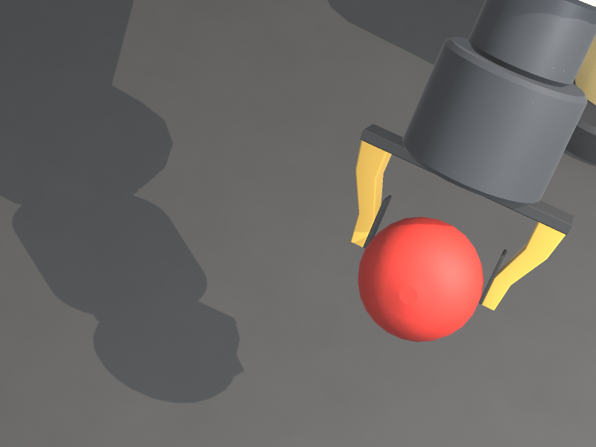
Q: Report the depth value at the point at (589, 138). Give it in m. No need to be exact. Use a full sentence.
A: Looking through the camera, the point at (589, 138) is about 0.90 metres away.
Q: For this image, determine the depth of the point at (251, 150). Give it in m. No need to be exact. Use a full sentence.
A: The point at (251, 150) appears at a camera distance of 0.89 metres.
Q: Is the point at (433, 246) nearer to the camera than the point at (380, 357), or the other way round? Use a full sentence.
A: Of the point at (380, 357) and the point at (433, 246), the one in front from the camera's view is the point at (433, 246).
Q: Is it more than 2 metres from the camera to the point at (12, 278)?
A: no
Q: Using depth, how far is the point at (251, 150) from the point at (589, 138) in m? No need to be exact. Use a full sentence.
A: The 3D distance between the point at (251, 150) and the point at (589, 138) comes to 0.27 metres.
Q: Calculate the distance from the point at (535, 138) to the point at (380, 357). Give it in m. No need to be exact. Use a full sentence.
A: In the real scene, the point at (535, 138) and the point at (380, 357) are separated by 0.26 metres, point to point.
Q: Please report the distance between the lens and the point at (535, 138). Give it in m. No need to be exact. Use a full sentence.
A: In camera coordinates, the point at (535, 138) has a depth of 0.55 metres.
